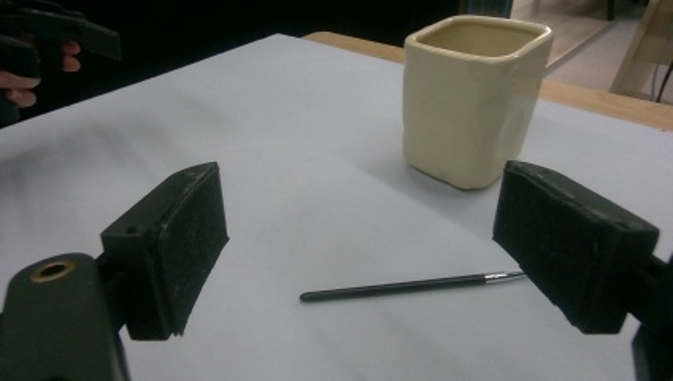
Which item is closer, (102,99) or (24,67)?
(24,67)

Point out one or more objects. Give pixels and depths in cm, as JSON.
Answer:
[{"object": "brush", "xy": [397, 286], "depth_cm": 21.2}]

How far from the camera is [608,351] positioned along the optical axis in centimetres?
17.1

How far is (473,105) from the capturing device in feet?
0.730

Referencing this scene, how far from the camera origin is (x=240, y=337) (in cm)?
20.1

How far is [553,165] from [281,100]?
0.311m

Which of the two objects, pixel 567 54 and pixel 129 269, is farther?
pixel 567 54

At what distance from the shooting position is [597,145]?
30.4 centimetres

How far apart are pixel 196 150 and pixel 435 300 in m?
0.294

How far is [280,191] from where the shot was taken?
0.994 feet

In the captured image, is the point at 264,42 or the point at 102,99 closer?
the point at 102,99

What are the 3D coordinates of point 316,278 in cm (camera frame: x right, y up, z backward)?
(-1.2, -5.7, -22.7)

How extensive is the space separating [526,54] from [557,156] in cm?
12.9

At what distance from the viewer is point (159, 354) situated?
198 millimetres

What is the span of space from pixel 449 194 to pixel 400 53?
1.258ft

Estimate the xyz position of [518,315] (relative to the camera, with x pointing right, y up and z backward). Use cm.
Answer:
(10.2, -6.9, -19.1)

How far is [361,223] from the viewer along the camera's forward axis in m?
0.262

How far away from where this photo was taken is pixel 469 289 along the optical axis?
20.7 cm
